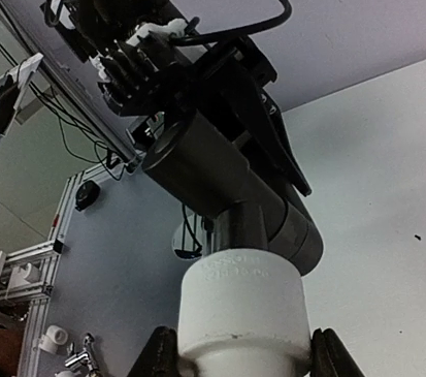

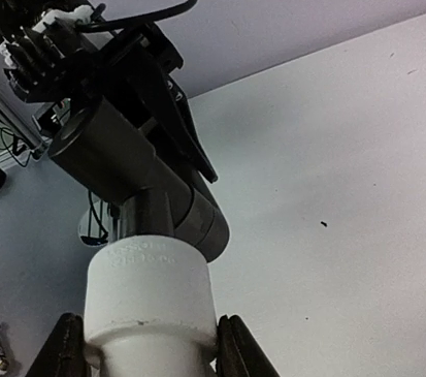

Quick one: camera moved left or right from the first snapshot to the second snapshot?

right

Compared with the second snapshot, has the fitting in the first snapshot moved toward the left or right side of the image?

right

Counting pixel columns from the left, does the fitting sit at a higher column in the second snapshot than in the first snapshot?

no

